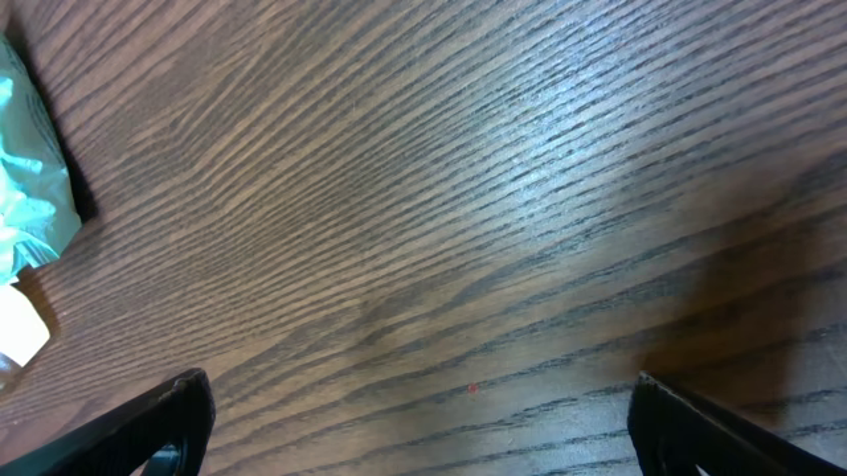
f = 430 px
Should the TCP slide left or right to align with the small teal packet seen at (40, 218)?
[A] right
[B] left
B
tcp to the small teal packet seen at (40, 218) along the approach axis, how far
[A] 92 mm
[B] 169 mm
A
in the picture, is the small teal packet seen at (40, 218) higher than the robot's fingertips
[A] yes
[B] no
A
